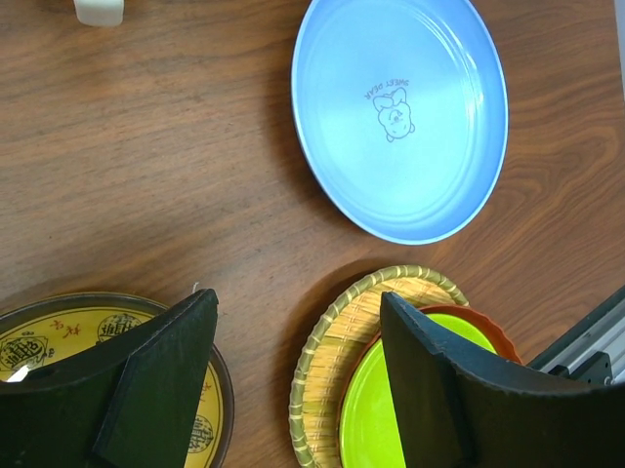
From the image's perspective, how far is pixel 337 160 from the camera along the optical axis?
26.8 cm

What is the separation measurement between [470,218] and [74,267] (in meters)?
0.269

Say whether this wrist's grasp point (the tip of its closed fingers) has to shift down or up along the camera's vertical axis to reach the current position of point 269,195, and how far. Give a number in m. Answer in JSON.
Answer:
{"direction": "up", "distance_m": 0.052}

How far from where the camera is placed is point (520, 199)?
376 mm

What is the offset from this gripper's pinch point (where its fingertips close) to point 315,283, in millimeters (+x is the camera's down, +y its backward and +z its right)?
(8, -121, 6)

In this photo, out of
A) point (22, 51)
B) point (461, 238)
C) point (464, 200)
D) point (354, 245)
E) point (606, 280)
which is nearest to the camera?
point (22, 51)

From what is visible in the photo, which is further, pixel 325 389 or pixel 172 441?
pixel 325 389

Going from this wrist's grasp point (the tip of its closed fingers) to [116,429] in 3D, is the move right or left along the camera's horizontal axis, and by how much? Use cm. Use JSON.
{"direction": "left", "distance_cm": 3.2}

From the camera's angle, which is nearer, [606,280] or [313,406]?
[313,406]

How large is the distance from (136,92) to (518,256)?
361mm

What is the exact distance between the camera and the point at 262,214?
9.74 inches

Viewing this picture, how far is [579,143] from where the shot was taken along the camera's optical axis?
426 millimetres

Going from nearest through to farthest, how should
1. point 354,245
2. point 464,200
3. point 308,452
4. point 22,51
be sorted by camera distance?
point 22,51 < point 308,452 < point 354,245 < point 464,200

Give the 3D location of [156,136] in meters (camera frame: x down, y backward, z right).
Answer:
(-0.058, -0.215, -0.092)

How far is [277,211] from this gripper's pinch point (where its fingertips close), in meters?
0.114

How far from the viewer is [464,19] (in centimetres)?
29.4

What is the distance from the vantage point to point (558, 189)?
40.8cm

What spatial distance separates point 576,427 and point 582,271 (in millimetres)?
485

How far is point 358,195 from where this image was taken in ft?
0.908

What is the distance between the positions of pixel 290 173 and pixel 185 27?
0.105m

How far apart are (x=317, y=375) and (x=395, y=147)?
0.578ft

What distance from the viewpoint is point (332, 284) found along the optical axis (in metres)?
0.276

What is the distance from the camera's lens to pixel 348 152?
10.70 inches

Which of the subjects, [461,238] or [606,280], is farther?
[606,280]

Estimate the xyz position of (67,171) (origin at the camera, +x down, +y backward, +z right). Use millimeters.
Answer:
(-34, -195, -130)

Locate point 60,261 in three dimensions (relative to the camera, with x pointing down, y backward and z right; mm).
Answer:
(13, -195, -134)

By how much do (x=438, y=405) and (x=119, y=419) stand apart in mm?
66
